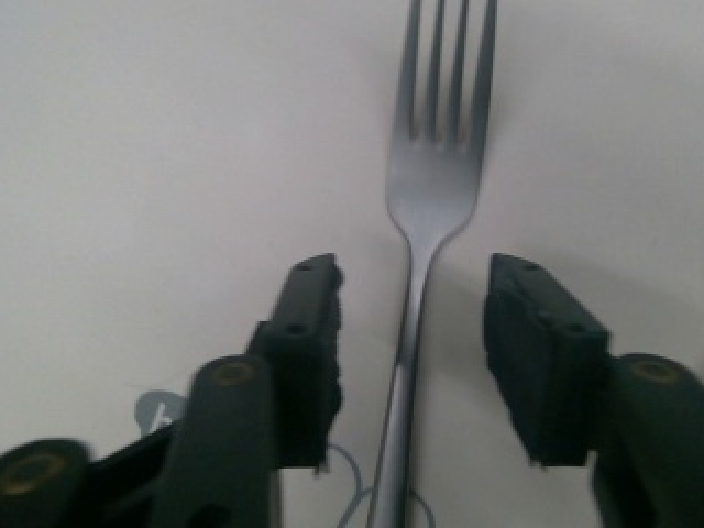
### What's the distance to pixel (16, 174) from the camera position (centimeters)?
about 15 centimeters

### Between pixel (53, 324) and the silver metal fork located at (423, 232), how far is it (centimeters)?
about 11 centimeters

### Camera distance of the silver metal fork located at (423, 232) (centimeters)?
about 13 centimeters

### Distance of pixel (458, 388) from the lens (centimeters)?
about 13 centimeters

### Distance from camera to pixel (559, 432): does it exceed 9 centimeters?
no

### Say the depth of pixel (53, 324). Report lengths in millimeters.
about 148 millimeters

